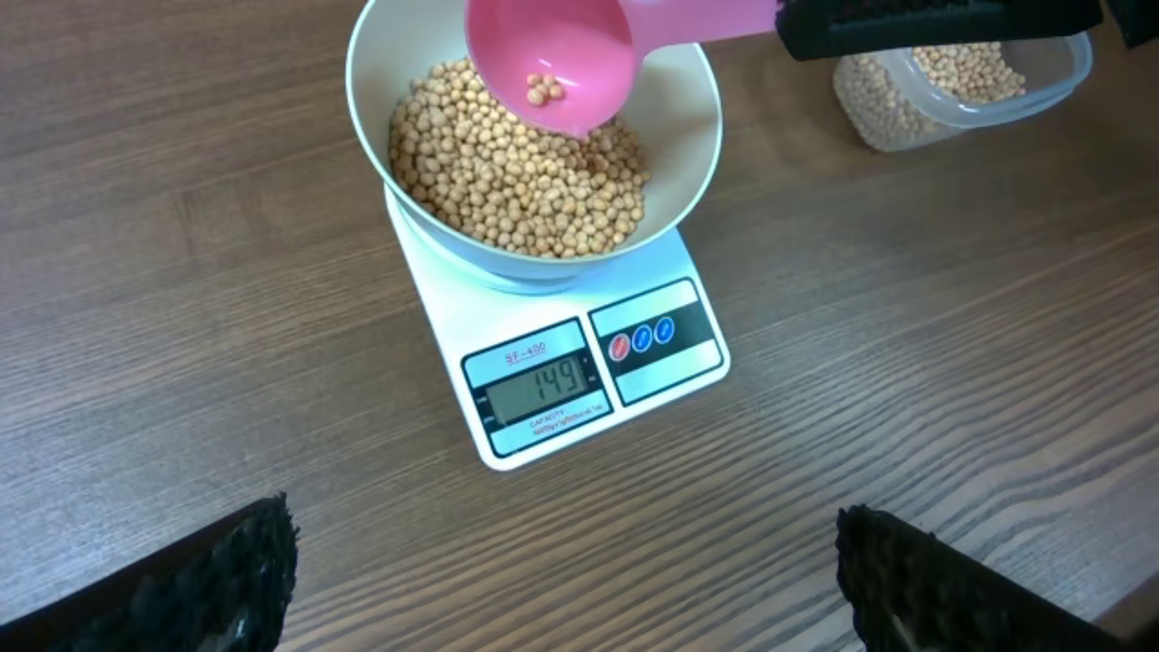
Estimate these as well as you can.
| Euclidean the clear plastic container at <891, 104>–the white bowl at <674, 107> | 17.7 cm |
